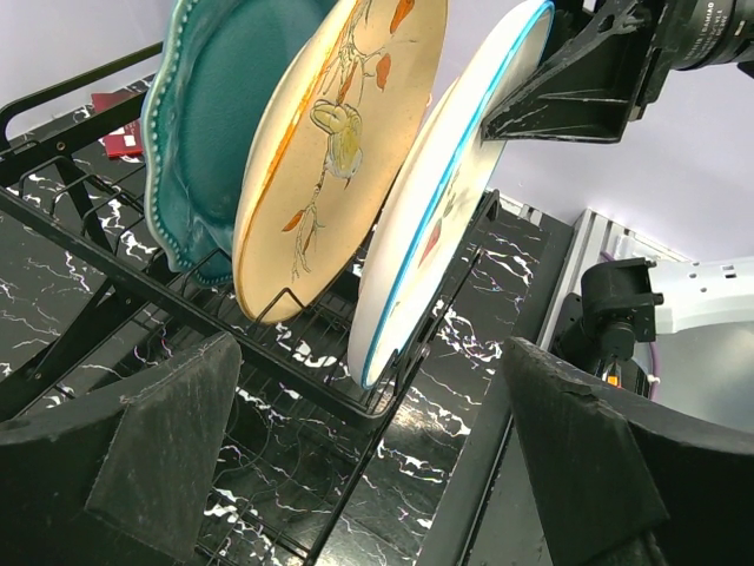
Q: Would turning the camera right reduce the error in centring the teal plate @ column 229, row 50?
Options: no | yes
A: no
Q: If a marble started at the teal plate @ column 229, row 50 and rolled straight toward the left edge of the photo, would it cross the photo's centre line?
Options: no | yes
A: no
